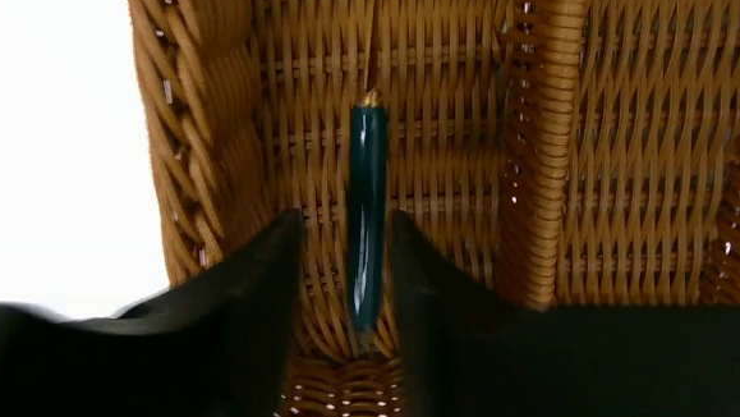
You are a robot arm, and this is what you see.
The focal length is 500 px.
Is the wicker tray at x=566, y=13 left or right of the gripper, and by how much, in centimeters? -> 5.3cm to the right
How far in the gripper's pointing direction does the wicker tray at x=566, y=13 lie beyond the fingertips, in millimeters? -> about 19mm
